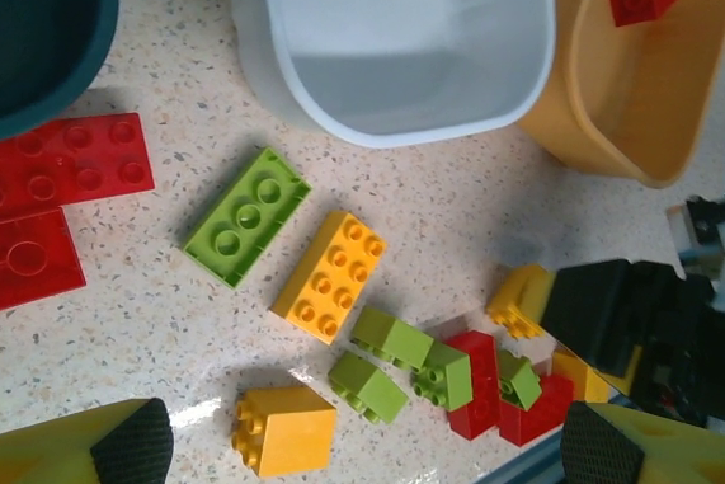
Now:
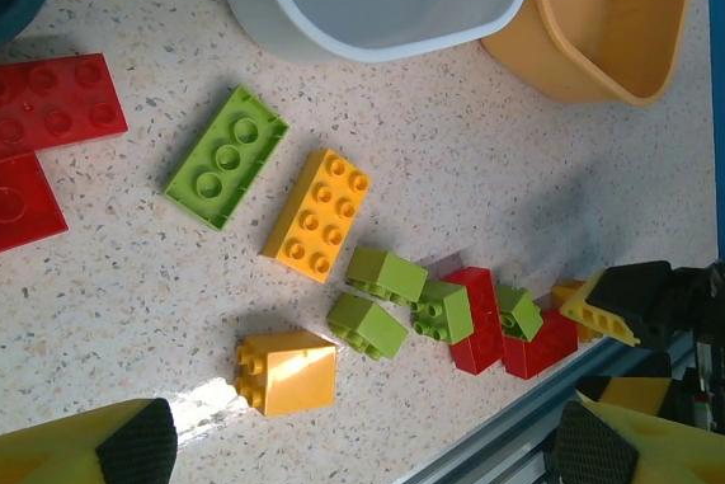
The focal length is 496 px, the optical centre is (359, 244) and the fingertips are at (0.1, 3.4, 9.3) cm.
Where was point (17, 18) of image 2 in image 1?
[70, 90]
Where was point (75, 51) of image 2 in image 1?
[111, 105]
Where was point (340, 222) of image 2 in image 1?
[352, 286]
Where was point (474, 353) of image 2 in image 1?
[470, 419]
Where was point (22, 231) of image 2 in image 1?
[41, 285]
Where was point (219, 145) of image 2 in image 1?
[241, 203]
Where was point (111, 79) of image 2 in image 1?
[143, 137]
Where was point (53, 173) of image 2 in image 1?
[76, 222]
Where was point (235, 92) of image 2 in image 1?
[262, 152]
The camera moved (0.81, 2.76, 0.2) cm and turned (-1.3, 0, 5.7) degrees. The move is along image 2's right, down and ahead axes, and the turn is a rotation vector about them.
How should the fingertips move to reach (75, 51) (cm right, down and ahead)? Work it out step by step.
Match in image 1: (111, 105)
Lens distortion: small
Without the rotation = (111, 105) rotated by (1.3, 0, -5.7) degrees = (96, 118)
Shift in y = 118 - 51 = 67 px
Pixels from centre = 118 - 244 = -126 px
Depth = (focal length * move down - pixels from centre * move ahead) / shift = (496 * 2.76 - (-126) * 0.2) / 67 = (1368.96 - (-25.2)) / 67 = 1394.16 / 67 = 20.8 cm
Right of the camera = (x - centre x) * depth / focal length = (75 - 359) * 20.8 / 496 = -11.9 cm
Down from the camera = (y - centre y) * depth / focal length = (51 - 244) * 20.8 / 496 = -8.1 cm
From the fingertips = (right, down, depth) - fingertips = (-11.9, -8.1, 20.8) - (0.1, 3.4, 9.3) = (-12.0, -11.5, 11.5) cm
Would closing now pinch that exact spot? no
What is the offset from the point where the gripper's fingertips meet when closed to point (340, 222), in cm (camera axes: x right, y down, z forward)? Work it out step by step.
Match in image 1: (352, 286)
Lens distortion: small
Without the rotation = (352, 286) rotated by (1.3, 0, -5.7) degrees = (356, 275)
Shift in y = 275 - 222 = 53 px
Pixels from centre = 275 - 244 = 31 px
Depth = (focal length * move down - pixels from centre * move ahead) / shift = (496 * 2.76 - 31 * 0.2) / 53 = (1368.96 - 6.2) / 53 = 1362.76 / 53 = 25.7 cm
Right of the camera = (x - centre x) * depth / focal length = (340 - 359) * 25.7 / 496 = -1.0 cm
Down from the camera = (y - centre y) * depth / focal length = (222 - 244) * 25.7 / 496 = -1.1 cm
From the fingertips = (right, down, depth) - fingertips = (-1.0, -1.1, 25.7) - (0.1, 3.4, 9.3) = (-1.1, -4.5, 16.4) cm
Would closing now pinch that exact spot? no
